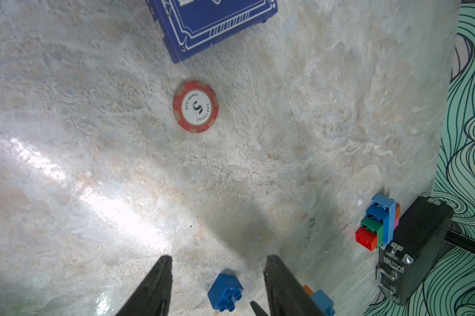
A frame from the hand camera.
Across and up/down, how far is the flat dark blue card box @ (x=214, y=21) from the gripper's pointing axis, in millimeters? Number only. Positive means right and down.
-2, -113
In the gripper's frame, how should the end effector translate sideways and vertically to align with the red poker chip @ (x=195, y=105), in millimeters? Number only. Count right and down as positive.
-19, -60
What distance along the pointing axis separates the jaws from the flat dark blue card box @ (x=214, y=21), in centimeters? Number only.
8.6
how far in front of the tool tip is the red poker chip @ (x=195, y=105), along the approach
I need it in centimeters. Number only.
9.0
